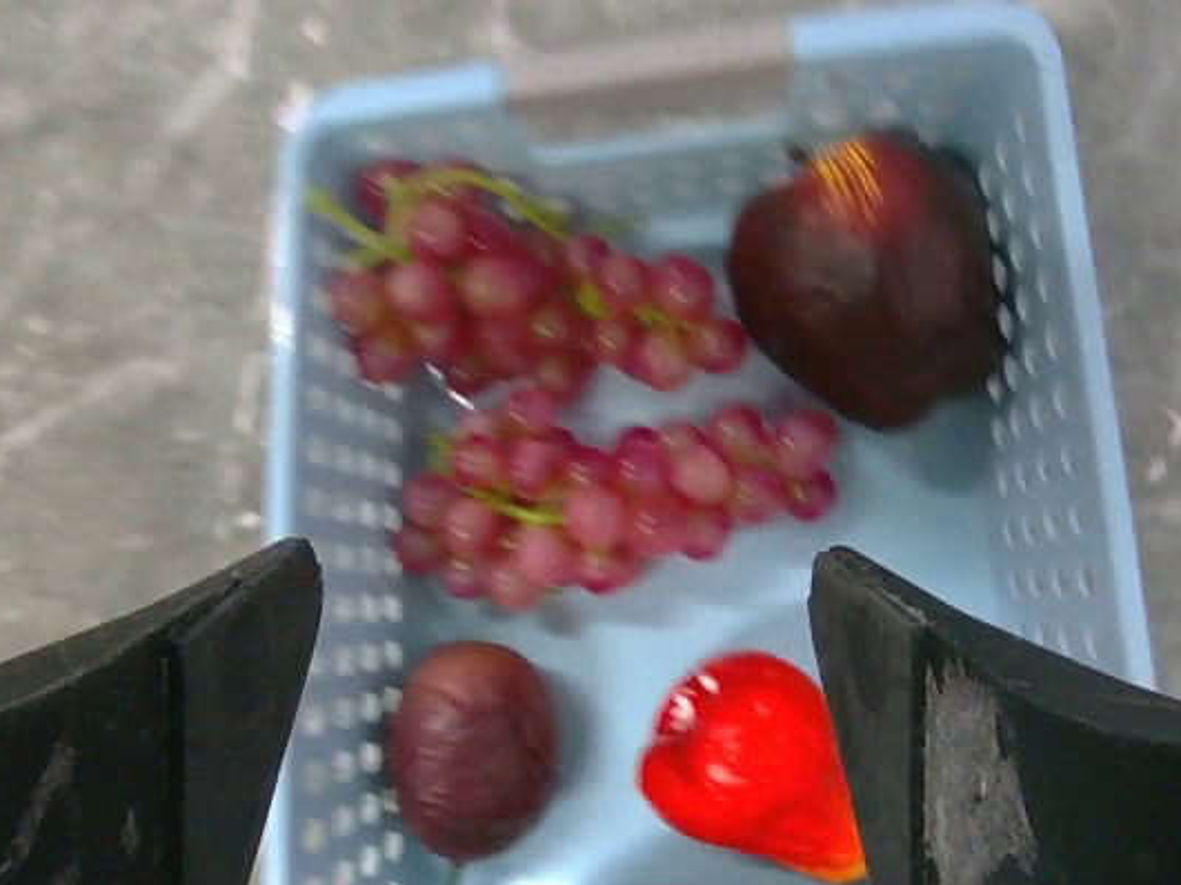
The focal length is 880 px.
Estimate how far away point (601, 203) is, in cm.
29.0
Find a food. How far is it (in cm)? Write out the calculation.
Position in the image: (859, 261)
Edges: (807, 160), (940, 399)
Size in the image = √((940 - 807)² + (399 - 160)²) = 274 px
True size ≈ 7.5 cm
Distance = focal length · true size / size in the image = 880 · 7.5 / 274 = 24.1 cm
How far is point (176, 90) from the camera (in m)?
0.36
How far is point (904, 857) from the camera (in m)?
0.11
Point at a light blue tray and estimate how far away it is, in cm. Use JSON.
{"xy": [997, 505], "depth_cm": 26.7}
